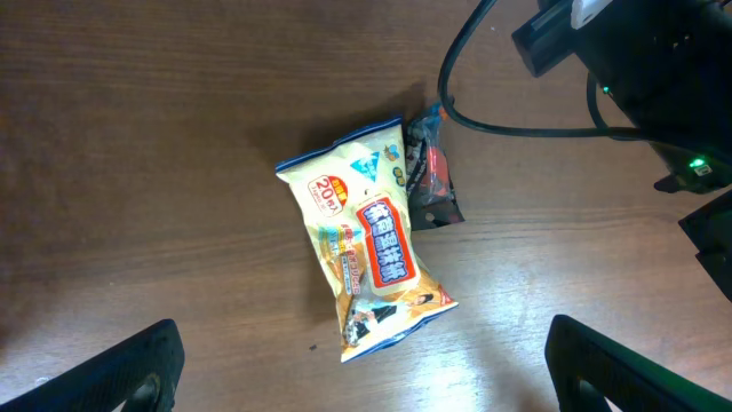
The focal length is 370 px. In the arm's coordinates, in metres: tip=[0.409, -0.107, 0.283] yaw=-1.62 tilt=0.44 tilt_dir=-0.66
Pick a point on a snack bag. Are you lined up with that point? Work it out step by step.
Snack bag: pixel (347, 177)
Spot straight below the gripper: (290, 210)
Error right in the picture: about 0.051 m
Error up in the picture: about 0.035 m
Picture right, in the arm's axes = (cos(yaw), sin(yaw)) = (cos(-1.62), sin(-1.62)) = (-0.049, -0.999)
Picture up, in the arm's axes = (-sin(yaw), cos(yaw)) = (0.999, -0.049)
Move = error right * picture right + error up * picture up = 0.051 * (-0.049, -0.999) + 0.035 * (0.999, -0.049) = (0.032, -0.053) m
Target = tip + move = (0.409, -0.107) + (0.032, -0.053) = (0.441, -0.160) m
Distance to move = sqrt(0.032^2 + (-0.053)^2) = 0.062 m
Lined up (within 0.02 m)? 0.062 >= 0.02, so no
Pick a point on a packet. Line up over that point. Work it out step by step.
Packet: pixel (430, 190)
Spot straight below the gripper: (290, 210)
Error right in the picture: about 0.138 m
Error up in the picture: about 0.023 m
Picture right, in the arm's axes = (cos(yaw), sin(yaw)) = (cos(-1.62), sin(-1.62)) = (-0.049, -0.999)
Picture up, in the arm's axes = (-sin(yaw), cos(yaw)) = (0.999, -0.049)
Move = error right * picture right + error up * picture up = 0.138 * (-0.049, -0.999) + 0.023 * (0.999, -0.049) = (0.016, -0.139) m
Target = tip + move = (0.409, -0.107) + (0.016, -0.139) = (0.425, -0.246) m
Distance to move = sqrt(0.016^2 + (-0.139)^2) = 0.140 m
Lined up already (within 0.02 m)? 0.140 >= 0.02, so no
